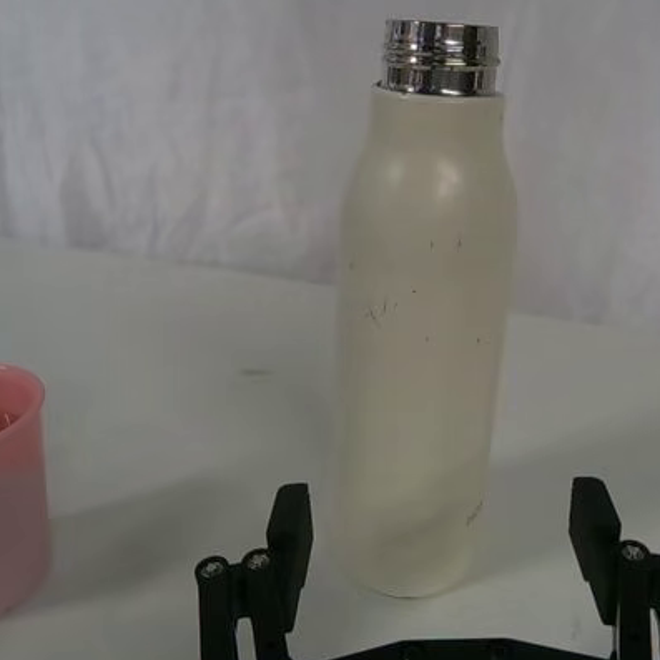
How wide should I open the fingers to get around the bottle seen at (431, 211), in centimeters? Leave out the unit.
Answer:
5.9
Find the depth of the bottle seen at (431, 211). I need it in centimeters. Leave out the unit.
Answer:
20.6
